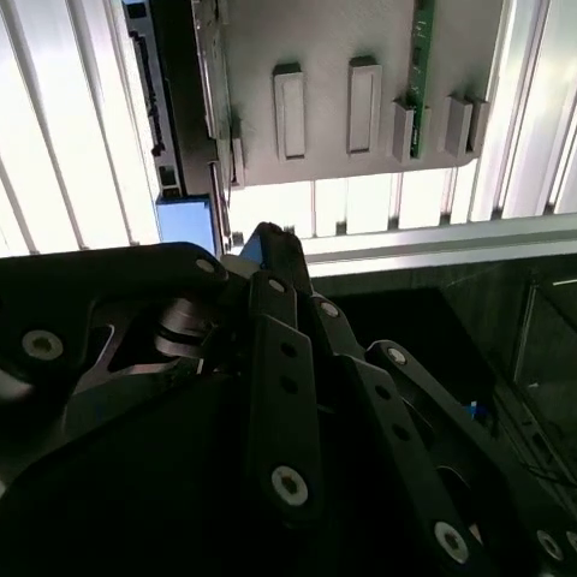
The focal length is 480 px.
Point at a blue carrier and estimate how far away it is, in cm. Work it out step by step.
Position in the image: (184, 224)
Edge pixels: (159, 229), (213, 223)
Span in pixels = sqrt((213 - 159)^2 + (229 - 223)^2) = 54 px
Physical span: about 2.1 cm
Distance = focal length * physical span / span in pixels = 480 * 2.1 / 54 = 18.7 cm
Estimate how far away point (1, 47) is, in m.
0.288
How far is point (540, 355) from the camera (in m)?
1.311
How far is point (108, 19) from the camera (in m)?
0.282
